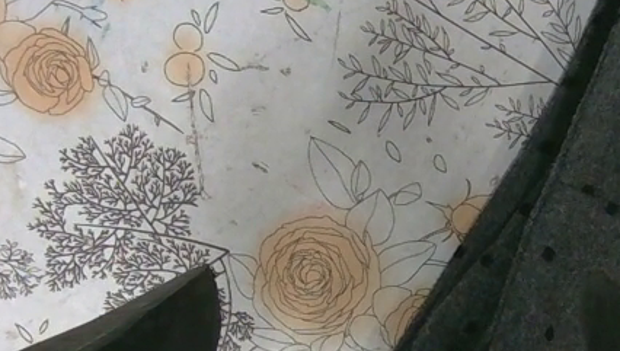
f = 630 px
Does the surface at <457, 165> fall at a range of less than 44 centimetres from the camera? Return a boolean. true
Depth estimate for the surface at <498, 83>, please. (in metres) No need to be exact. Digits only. 0.20
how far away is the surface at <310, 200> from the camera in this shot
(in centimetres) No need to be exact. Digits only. 20
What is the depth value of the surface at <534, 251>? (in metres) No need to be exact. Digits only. 0.17
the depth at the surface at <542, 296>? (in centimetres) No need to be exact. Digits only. 17
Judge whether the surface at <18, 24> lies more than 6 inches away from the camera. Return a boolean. true
